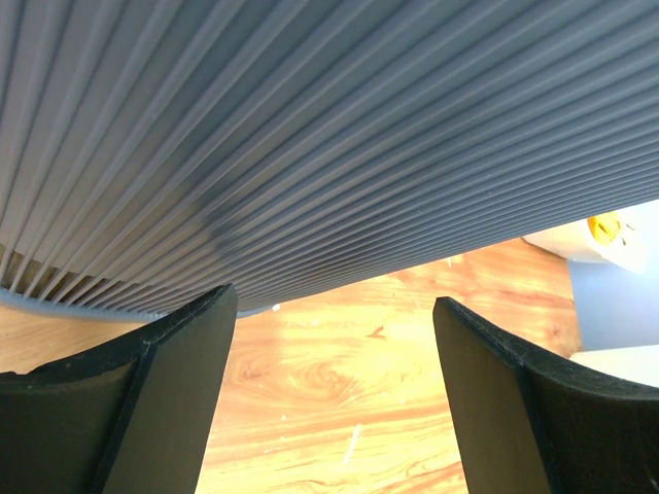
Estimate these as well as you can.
Find the distance between pixel (511, 391) and the camera.
approximately 8.2 centimeters
please estimate depth for pixel (553, 479)
approximately 6.8 centimeters
Range to pixel (629, 353)?
approximately 59.2 centimeters
Less than 20 centimeters from the camera: is that where pixel (182, 362) is? True or false?
true
What's the depth of pixel (408, 437) in this frame?
approximately 38.0 centimeters
Which object, pixel (616, 459) or pixel (359, 389), has more distance to the camera?
pixel (359, 389)
